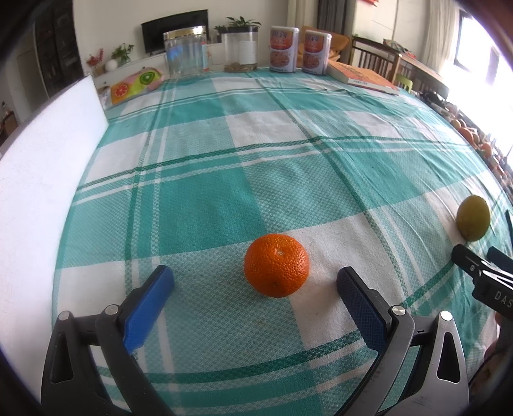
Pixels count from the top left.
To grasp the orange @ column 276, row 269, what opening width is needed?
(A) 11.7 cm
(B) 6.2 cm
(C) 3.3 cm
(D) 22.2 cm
(C)
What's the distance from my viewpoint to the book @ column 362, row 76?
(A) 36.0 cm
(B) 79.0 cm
(A)
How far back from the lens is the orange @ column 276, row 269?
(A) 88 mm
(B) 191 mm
(A)
